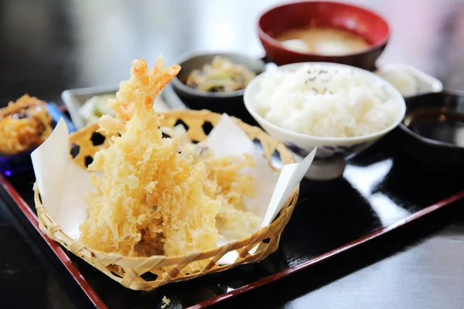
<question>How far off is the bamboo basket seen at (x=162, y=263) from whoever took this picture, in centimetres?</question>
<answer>40.1 cm.</answer>
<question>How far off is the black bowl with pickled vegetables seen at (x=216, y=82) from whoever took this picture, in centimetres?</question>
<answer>63.3 cm.</answer>
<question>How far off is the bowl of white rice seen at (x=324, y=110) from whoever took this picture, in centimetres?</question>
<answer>52.1 cm.</answer>
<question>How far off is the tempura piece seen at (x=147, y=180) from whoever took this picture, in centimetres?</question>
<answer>44.3 cm.</answer>
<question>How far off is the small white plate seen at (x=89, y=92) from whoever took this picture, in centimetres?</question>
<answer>62.1 cm.</answer>
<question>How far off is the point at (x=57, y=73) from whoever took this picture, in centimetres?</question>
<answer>71.8 cm.</answer>
